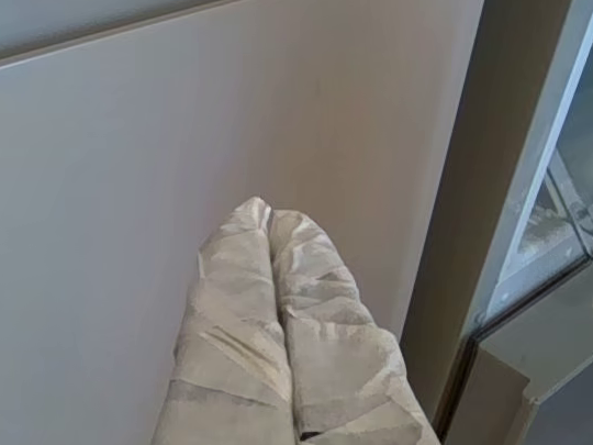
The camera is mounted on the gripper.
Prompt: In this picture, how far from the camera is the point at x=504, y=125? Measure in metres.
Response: about 0.440 m

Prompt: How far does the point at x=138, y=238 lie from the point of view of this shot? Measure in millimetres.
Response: about 286 mm

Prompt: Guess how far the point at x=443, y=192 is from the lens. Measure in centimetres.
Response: about 48.4 cm

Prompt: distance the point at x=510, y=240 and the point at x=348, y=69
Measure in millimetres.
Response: about 230 mm

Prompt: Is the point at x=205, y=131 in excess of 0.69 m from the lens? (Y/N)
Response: N

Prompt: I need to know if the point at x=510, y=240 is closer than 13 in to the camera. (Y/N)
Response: N

